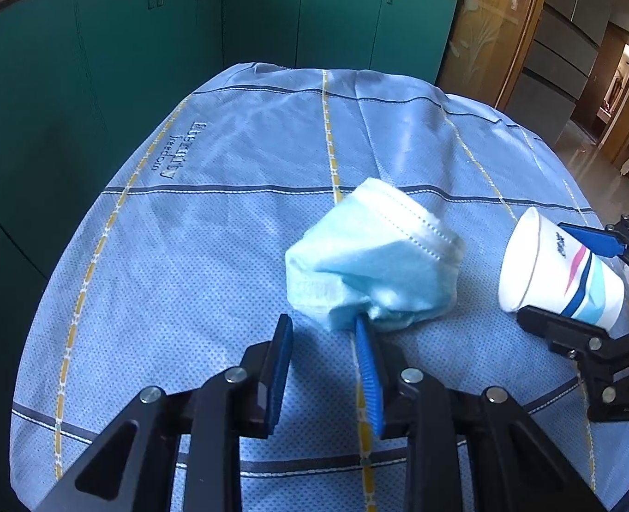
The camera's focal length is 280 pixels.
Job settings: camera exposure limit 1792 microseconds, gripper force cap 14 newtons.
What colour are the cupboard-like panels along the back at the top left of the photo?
They are dark green or teal.
which one closer to camera, the light blue cloth at (194,232) or point (172,295)?
Going with point (172,295).
Point (241,327) closer than point (259,184)? Answer yes or no.
Yes
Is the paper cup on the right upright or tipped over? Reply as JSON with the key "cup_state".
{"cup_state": "tipped over"}
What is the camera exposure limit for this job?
The camera exposure limit is 1792 microseconds.
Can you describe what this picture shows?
Black gripper fingers reach towards a crumpled pale blue mask on a blue fabric-covered surface, while another gripper at the right is beside a patterned paper cup.
Need depth of the crumpled blue face mask at (371,259) from the camera.
That's 10.1 cm.
